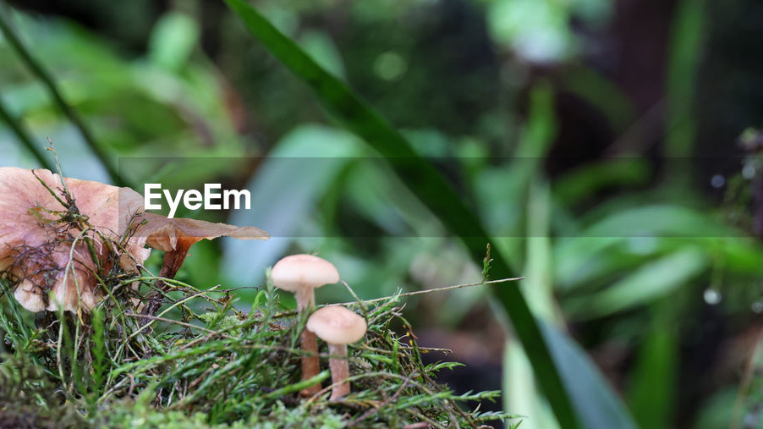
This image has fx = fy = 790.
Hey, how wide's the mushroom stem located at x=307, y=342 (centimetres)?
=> 0.5 cm
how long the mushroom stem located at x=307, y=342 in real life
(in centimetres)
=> 2.7 cm
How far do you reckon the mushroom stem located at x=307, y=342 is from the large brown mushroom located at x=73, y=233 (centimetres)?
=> 7.1 cm
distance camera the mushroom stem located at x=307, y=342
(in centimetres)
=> 19.6 cm
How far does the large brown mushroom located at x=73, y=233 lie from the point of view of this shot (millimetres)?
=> 214 mm
